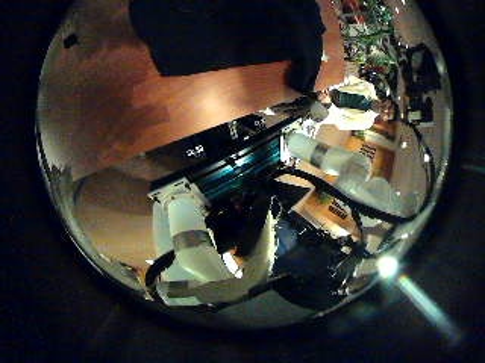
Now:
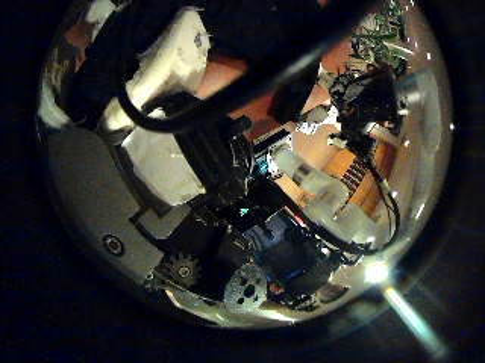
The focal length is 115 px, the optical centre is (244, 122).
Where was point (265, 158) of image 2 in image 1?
[279, 142]
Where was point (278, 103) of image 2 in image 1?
[292, 74]
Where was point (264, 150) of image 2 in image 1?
[277, 132]
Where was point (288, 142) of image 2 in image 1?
[299, 128]
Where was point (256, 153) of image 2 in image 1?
[271, 135]
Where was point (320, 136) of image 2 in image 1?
hidden
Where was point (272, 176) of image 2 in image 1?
[284, 167]
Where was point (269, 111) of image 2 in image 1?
[286, 79]
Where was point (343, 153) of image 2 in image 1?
hidden
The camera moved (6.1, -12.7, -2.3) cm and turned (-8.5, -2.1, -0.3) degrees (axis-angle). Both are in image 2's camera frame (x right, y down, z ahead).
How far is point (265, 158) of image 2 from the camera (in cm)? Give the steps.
Match in image 1: (279, 142)
Lens distortion: small
Corrected for the turn = (279, 142) rotated by (8.5, 2.1, 0.3) degrees = (283, 125)
Parallax in y = 125 − 158 = -33 px
Pixels from centre = 125 − 122 = 3 px
Depth = (focal length × move down − pixels from centre × move ahead) / parallax = (115 × (-12.7) − 3 × (-2.3)) / (-33) = (-1460.5 − (-6.9)) / (-33) = -1453.6 / (-33) = 44.0 cm
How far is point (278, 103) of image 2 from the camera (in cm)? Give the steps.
Match in image 1: (292, 74)
Lens distortion: too large to triangulate
Depth ≈ 29.1 cm
